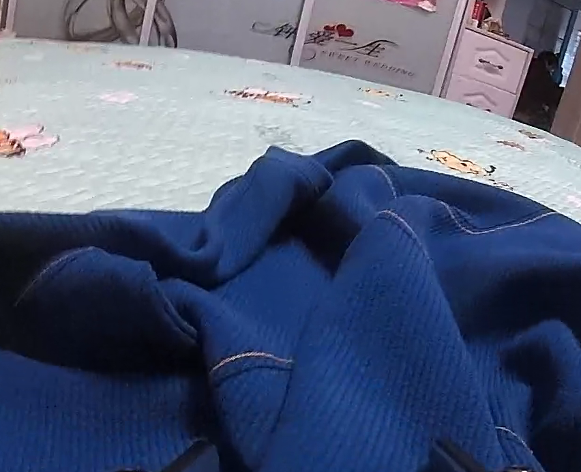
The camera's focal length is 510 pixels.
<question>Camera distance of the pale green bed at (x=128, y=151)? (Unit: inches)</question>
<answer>The pale green bed at (x=128, y=151) appears at a camera distance of 17 inches.</answer>
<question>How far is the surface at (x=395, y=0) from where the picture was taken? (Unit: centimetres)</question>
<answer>Relative to the camera, the surface at (x=395, y=0) sits at a depth of 211 centimetres.</answer>
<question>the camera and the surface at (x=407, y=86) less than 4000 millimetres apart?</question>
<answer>yes</answer>
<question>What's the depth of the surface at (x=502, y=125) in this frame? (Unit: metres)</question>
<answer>The surface at (x=502, y=125) appears at a camera distance of 1.27 metres.</answer>
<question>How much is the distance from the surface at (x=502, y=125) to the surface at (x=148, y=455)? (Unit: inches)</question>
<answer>The Euclidean distance from the surface at (x=502, y=125) to the surface at (x=148, y=455) measures 53 inches.</answer>
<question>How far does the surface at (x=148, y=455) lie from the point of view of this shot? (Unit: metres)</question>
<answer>The depth of the surface at (x=148, y=455) is 0.14 metres.</answer>
